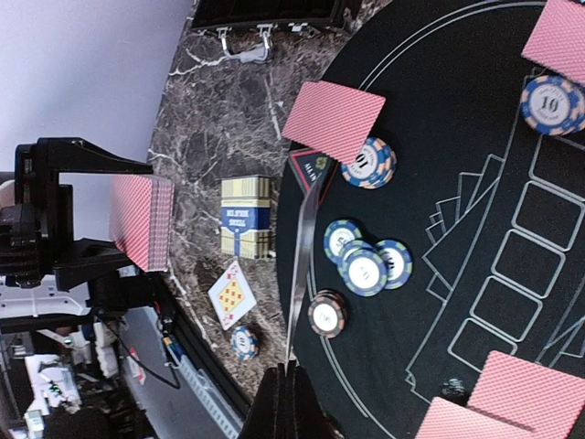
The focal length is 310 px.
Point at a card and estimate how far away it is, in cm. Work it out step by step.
Pixel: (232, 297)
Edges: (221, 276), (241, 318)
Span in pixels = sqrt((241 - 221)^2 + (318 - 276)^2) = 47 px
Actual span: about 6.2 cm
Distance = focal length * actual span / span in pixels = 310 * 6.2 / 47 = 40.9 cm
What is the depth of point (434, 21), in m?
0.201
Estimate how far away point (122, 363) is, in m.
0.821
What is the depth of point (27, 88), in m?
0.404
